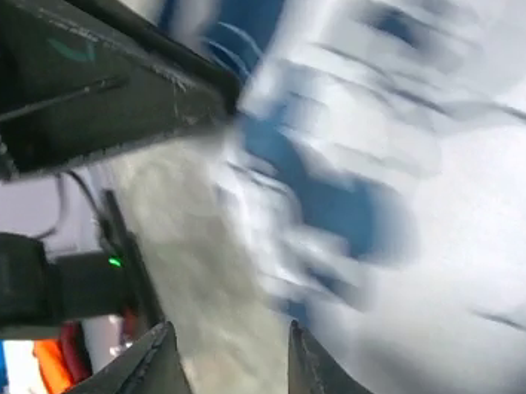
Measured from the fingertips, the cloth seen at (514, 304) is 2.8 inches away.
